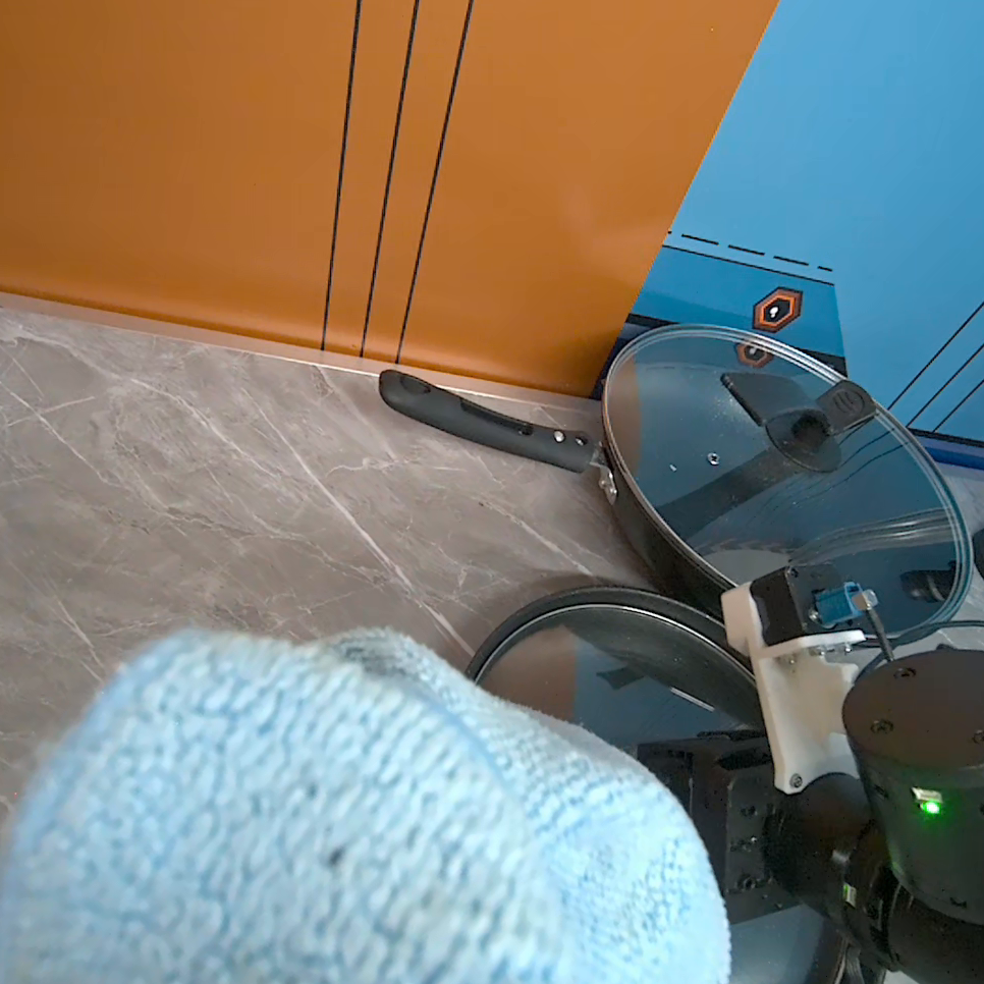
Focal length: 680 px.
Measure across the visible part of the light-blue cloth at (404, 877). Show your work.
Actual span ≈ 9.9 cm
Edge pixels: (25, 799), (727, 944)
Span in the image = sqrt((727 - 25)^2 + (944 - 799)^2) = 717 px
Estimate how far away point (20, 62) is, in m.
0.474
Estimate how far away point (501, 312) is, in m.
0.632
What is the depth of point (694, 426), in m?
0.593
